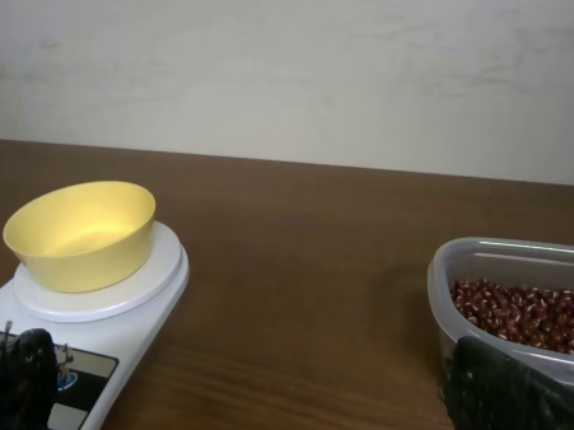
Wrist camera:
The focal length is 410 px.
To get my fingers lined up with the pale-yellow bowl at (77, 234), which way and how far do I move sideways? In inches, please.
Answer:
Left by 6.7 inches
For the white scale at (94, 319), what's the left/right correction for the gripper? In inches, please.
Answer:
Left by 4.9 inches
How much more forward travel do the fingers need to be level with the white scale? In inches, please.
Answer:
~6.9 inches
